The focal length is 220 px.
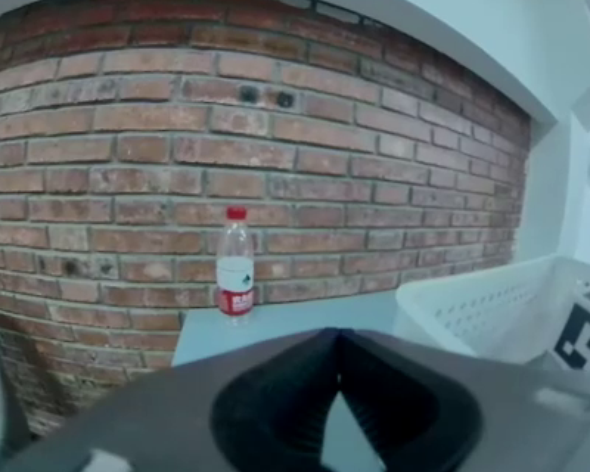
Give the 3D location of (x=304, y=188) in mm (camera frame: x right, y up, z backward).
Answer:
(19, 100, -458)

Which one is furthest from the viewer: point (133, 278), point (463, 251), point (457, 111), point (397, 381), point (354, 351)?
point (463, 251)

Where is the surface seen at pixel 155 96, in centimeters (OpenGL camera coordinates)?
(-27.2, 25.5, -35.2)

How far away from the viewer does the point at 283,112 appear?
0.410 m

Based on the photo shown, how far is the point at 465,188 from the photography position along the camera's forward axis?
0.562 meters

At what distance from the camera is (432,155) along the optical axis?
508 mm

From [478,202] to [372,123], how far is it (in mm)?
489

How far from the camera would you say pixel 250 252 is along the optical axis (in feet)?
1.292

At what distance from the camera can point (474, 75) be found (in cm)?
47.0

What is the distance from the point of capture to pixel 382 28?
15.36 inches

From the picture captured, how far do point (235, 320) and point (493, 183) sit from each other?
901 millimetres

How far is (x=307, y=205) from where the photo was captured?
18.46 inches

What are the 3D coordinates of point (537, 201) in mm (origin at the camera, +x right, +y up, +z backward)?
(1024, 136, -611)

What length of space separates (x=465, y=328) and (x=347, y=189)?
1.196 feet

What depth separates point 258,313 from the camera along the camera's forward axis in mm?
478

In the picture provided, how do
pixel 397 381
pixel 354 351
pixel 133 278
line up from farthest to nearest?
1. pixel 133 278
2. pixel 354 351
3. pixel 397 381

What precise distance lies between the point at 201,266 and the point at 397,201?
0.477 metres

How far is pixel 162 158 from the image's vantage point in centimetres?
38.6

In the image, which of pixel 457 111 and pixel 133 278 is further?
pixel 457 111

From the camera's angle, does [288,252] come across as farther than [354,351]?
Yes

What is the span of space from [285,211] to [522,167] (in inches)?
39.88

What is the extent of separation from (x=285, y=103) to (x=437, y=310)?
43.4 cm

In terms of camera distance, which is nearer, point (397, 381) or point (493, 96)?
point (397, 381)
